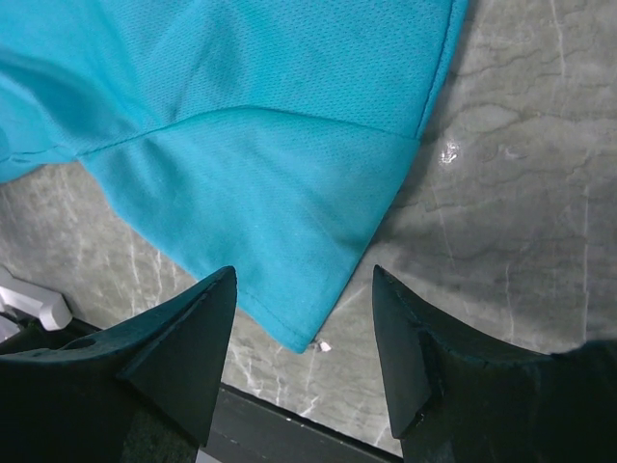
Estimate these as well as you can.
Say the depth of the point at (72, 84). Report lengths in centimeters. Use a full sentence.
The point at (72, 84) lies at roughly 20.7 cm from the camera.
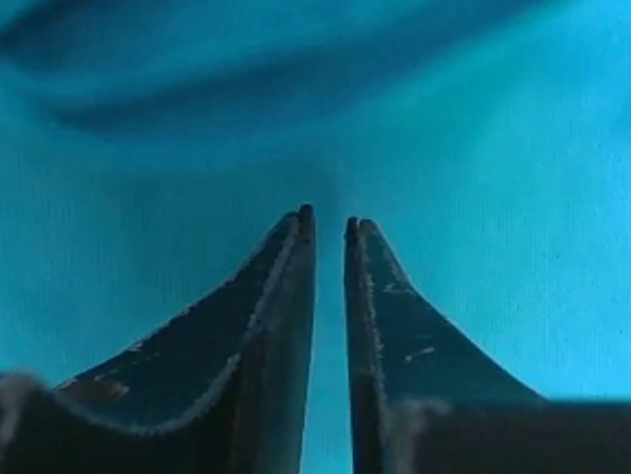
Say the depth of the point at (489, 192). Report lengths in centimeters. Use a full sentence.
The point at (489, 192) lies at roughly 18.2 cm from the camera.
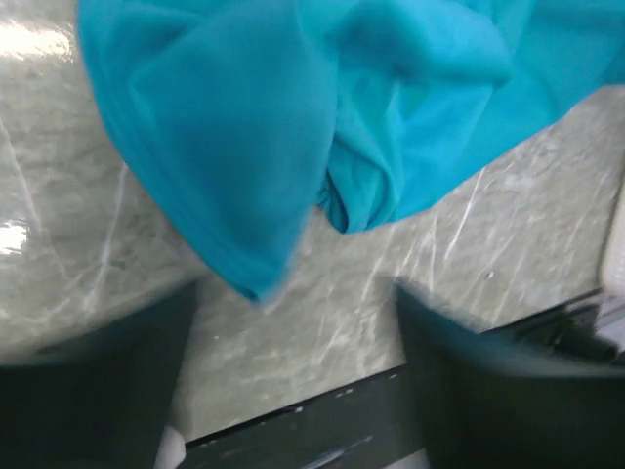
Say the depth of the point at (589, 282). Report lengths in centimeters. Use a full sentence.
The point at (589, 282) lies at roughly 53.8 cm from the camera.
